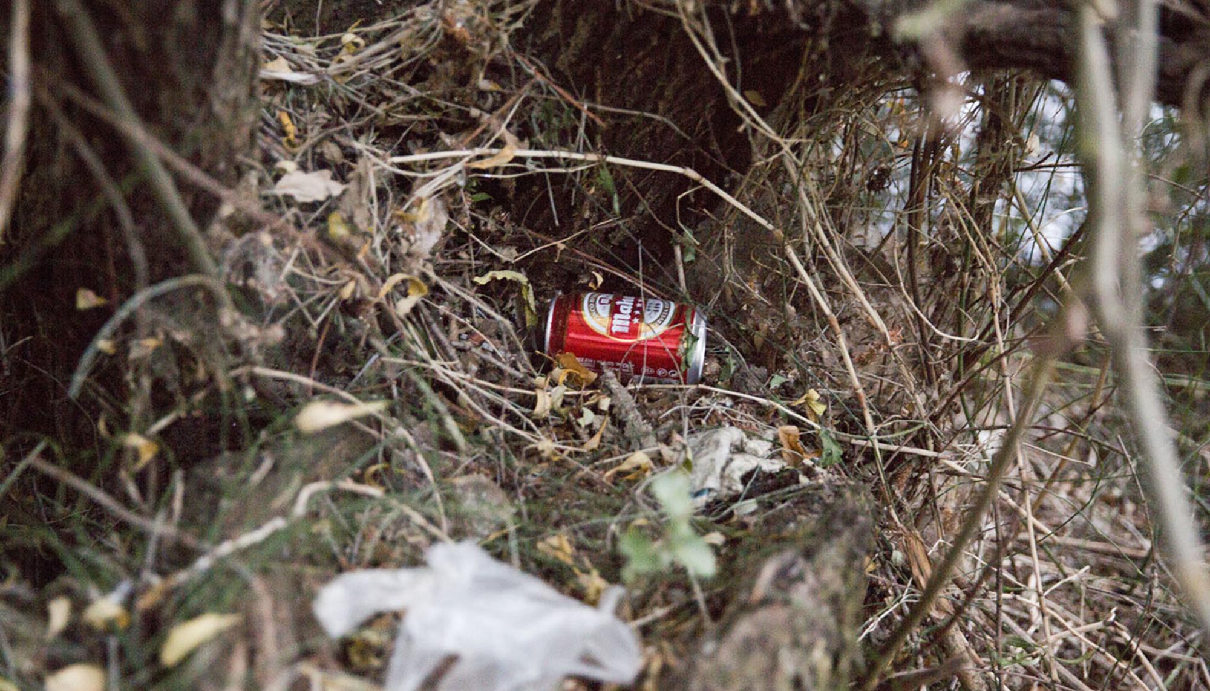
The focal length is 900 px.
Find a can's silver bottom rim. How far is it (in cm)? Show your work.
Location: (697, 348)
Opposite edges: (693, 383), (699, 309)
Apparent size = √((699 - 693)² + (383 - 309)²) = 74 px
True size ≈ 5.5 cm
Depth = focal length × true size / apparent size = 900 × 5.5 / 74 = 66.9 cm
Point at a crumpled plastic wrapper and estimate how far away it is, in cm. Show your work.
Location: (727, 462)
Opposite edges: (690, 479), (772, 442)
Apparent size = √((772 - 690)² + (479 - 442)²) = 90 px
True size ≈ 5.8 cm
Depth = focal length × true size / apparent size = 900 × 5.8 / 90 = 58.0 cm
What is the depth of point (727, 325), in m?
0.741
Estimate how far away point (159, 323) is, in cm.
46.4
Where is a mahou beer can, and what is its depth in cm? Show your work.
Location: (629, 336)
Opposite edges: (546, 319), (704, 350)
Apparent size = √((704 - 546)² + (350 - 319)²) = 161 px
True size ≈ 12.0 cm
Depth = focal length × true size / apparent size = 900 × 12.0 / 161 = 67.1 cm
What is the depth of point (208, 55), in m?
0.420
